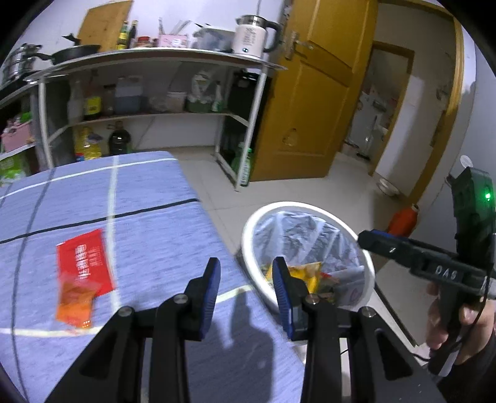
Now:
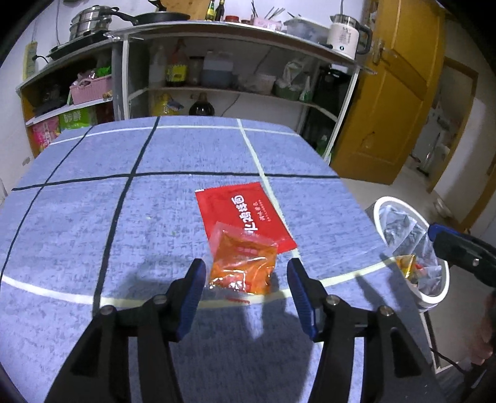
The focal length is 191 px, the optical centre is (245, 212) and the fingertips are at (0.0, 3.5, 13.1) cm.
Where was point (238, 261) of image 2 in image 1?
[69, 303]
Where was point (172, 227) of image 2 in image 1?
[41, 278]
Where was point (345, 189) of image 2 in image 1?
[197, 213]
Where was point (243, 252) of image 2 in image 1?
[71, 296]
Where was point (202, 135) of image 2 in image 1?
[80, 183]
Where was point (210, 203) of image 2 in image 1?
[63, 255]
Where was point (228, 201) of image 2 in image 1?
[73, 251]
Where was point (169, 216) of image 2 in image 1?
[40, 269]
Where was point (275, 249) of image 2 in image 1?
[92, 292]
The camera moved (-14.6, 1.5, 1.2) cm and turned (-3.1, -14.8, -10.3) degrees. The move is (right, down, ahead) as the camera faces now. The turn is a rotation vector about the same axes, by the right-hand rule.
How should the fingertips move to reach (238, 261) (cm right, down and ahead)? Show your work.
Same point in image 1: (69, 303)
Lens distortion: too large to triangulate
Depth: about 14.3 cm
Right of the camera = (x - centre x) * depth / focal length = (238 - 245) * 14.3 / 191 = -0.5 cm
Down from the camera = (y - centre y) * depth / focal length = (261 - 212) * 14.3 / 191 = 3.7 cm
Offset = (right, down, depth) - fingertips = (-0.5, 3.7, 14.3) - (0.0, 3.5, 13.1) = (-0.5, 0.2, 1.2) cm
Is that point where the fingertips would close? maybe
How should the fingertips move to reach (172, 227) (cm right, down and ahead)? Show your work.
Same point in image 1: (41, 278)
Lens distortion: too large to triangulate
Depth: about 16.2 cm
Right of the camera: about -6.5 cm
Down from the camera: about 1.3 cm
Offset = (right, down, depth) - fingertips = (-6.5, 1.3, 16.2) - (0.0, 3.5, 13.1) = (-6.5, -2.2, 3.1) cm
Is that point where the fingertips would close? no
